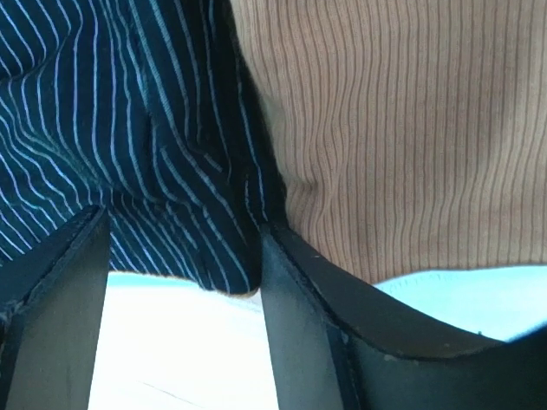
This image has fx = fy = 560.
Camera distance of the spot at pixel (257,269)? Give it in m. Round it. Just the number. 0.15
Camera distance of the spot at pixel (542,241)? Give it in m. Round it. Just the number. 0.13
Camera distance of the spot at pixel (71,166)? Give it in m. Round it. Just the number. 0.15
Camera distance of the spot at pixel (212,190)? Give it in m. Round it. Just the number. 0.14
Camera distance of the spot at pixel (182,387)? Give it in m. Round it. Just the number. 0.20
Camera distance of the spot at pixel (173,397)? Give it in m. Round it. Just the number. 0.21
